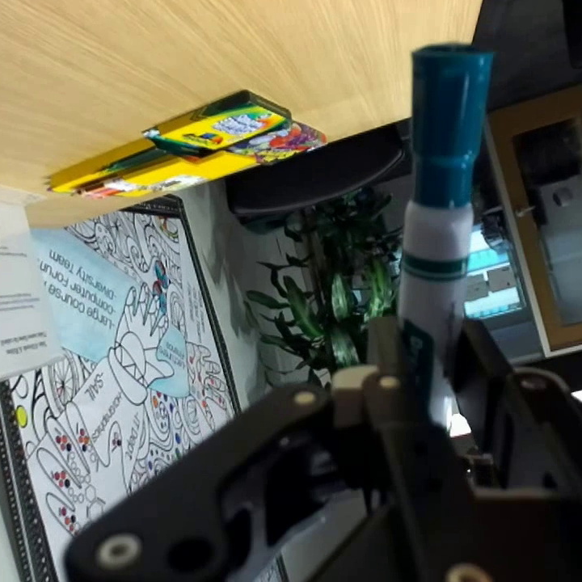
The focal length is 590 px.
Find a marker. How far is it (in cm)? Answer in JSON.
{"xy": [450, 65], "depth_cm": 11.7}
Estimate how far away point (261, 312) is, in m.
2.700
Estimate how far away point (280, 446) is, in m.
0.106
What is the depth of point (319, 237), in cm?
257.9
